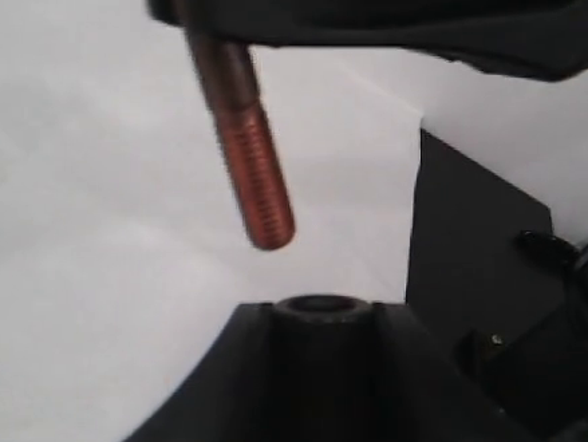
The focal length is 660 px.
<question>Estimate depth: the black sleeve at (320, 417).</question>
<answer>4.1 in.</answer>
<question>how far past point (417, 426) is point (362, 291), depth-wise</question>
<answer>17.0 in.</answer>
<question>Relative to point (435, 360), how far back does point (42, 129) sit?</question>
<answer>14.3 in.</answer>
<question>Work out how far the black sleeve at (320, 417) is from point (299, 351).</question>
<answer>0.4 in.</answer>
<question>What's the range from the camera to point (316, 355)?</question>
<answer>4.1 in.</answer>
